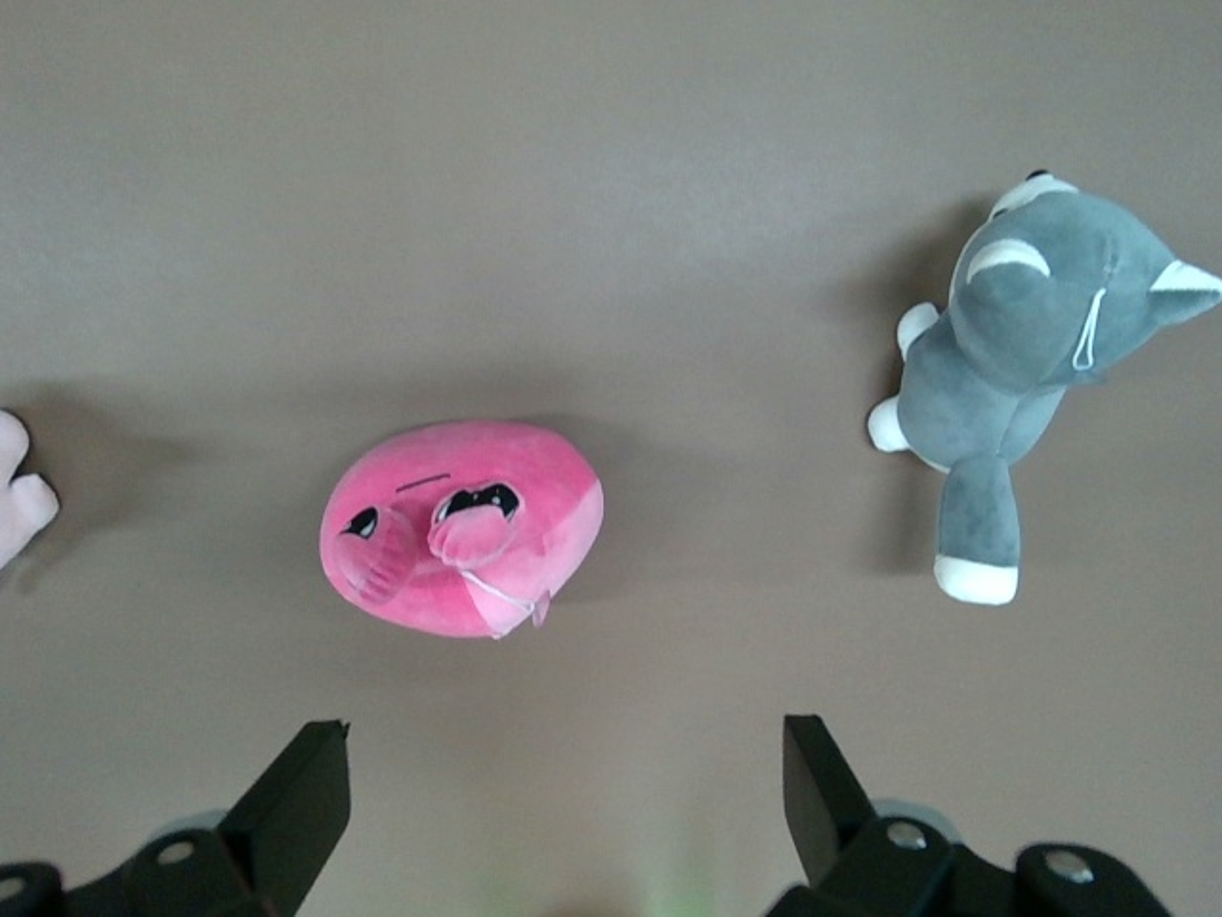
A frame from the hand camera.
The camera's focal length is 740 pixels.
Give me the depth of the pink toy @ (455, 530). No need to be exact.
Roughly 0.39 m.
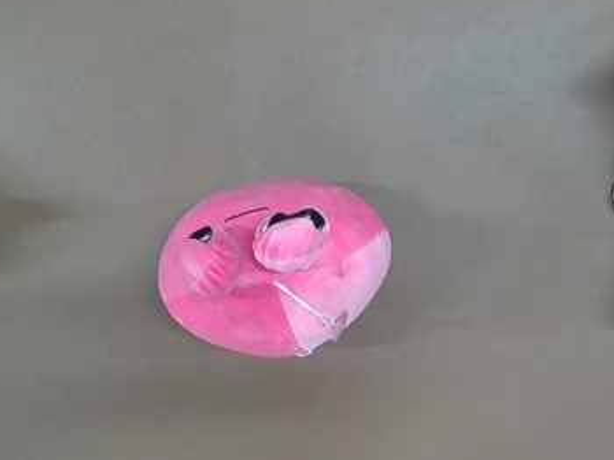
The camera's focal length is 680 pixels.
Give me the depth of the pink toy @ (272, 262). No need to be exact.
Roughly 0.45 m.
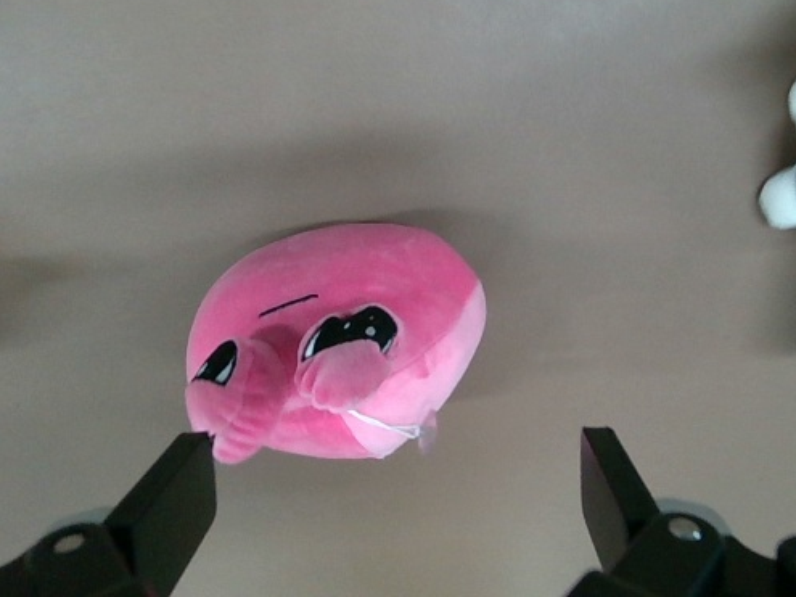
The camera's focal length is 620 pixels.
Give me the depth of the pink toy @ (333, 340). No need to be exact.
Roughly 0.29 m.
